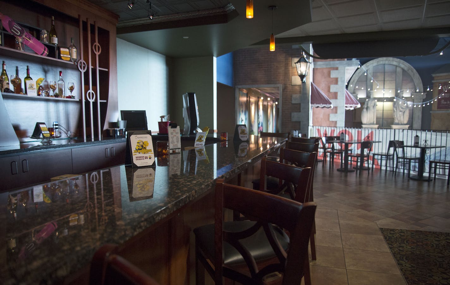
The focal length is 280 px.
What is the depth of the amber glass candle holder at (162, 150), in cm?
199.9
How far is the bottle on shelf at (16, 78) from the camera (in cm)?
347.9
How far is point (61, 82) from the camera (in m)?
3.969
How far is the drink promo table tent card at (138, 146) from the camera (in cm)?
154.1
